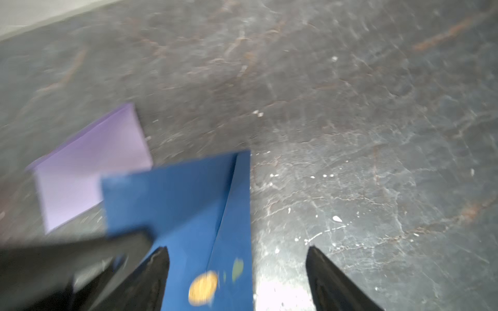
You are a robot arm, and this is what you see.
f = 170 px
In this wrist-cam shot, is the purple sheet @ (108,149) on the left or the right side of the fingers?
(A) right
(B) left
(B)
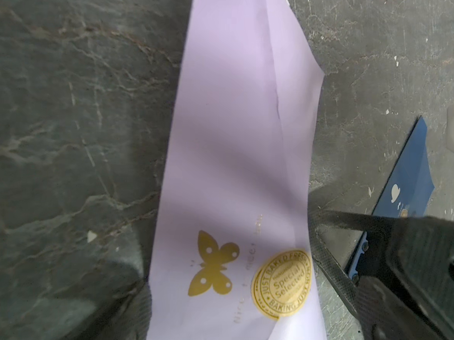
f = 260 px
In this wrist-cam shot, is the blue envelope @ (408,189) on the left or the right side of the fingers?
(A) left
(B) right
(B)
